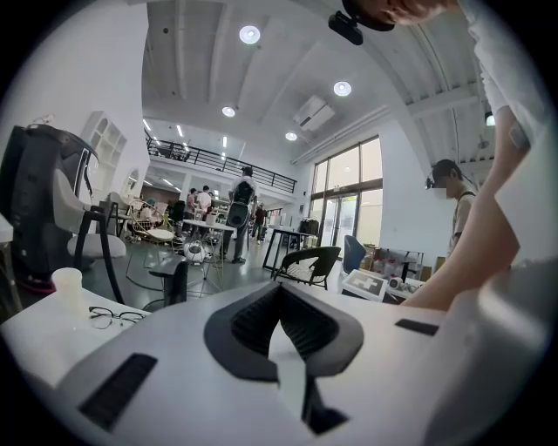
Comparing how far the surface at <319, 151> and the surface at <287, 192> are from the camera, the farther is the surface at <287, 192>.
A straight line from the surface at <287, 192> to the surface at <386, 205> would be 4.16 meters long.
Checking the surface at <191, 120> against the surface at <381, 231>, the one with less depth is the surface at <381, 231>.
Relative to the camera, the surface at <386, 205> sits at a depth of 2.66 meters.
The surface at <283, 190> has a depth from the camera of 6.08 meters.
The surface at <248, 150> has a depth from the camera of 5.48 meters.
